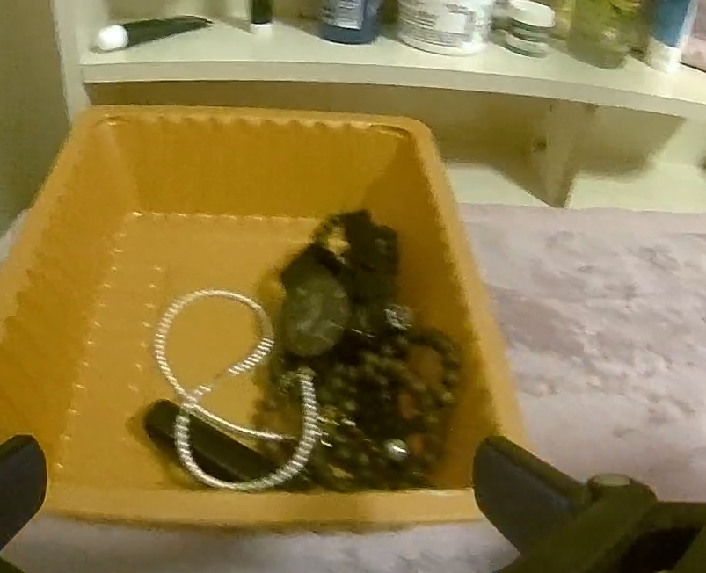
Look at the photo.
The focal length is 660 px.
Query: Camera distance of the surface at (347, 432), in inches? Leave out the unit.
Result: 10.4
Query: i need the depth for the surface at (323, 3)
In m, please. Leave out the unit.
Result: 0.387
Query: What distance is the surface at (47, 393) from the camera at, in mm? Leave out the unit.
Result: 260
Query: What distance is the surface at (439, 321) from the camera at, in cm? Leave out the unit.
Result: 29.2
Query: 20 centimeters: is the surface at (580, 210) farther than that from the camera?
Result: yes
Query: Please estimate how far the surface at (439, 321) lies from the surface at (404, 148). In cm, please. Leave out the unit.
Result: 13.3
